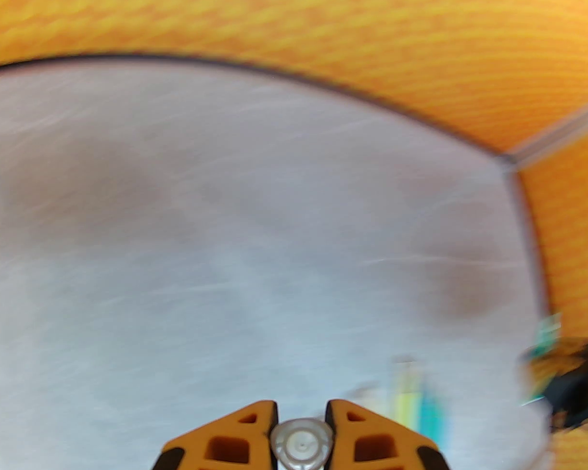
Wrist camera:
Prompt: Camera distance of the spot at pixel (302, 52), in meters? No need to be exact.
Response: It's about 0.39 m away.

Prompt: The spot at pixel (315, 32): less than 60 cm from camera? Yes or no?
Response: yes

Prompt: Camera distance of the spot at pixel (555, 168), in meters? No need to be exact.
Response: 0.58 m.

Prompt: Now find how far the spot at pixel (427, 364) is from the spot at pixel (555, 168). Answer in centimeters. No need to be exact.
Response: 64 cm

